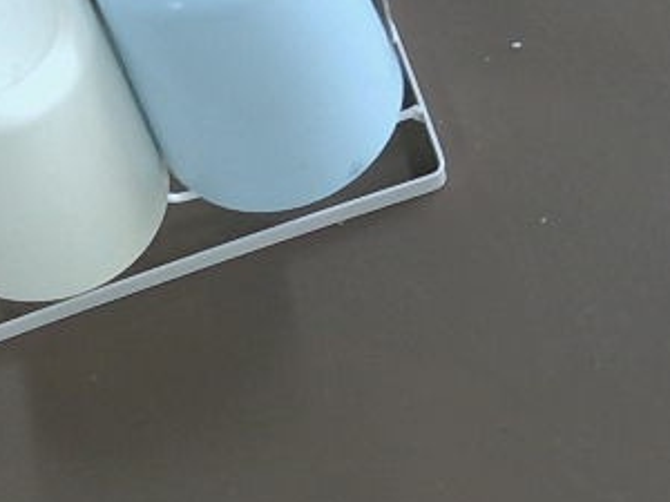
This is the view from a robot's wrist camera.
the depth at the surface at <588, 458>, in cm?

The depth is 35.0 centimeters.

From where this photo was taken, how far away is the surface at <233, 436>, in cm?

The surface at <233, 436> sits about 36.7 centimeters away.

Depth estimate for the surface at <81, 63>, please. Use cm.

24.2 centimeters from the camera.

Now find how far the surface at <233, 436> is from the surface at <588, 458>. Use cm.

Around 12.2 centimeters, point to point.

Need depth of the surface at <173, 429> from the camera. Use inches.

The surface at <173, 429> sits about 14.6 inches away.

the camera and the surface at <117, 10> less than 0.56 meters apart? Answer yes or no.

Yes

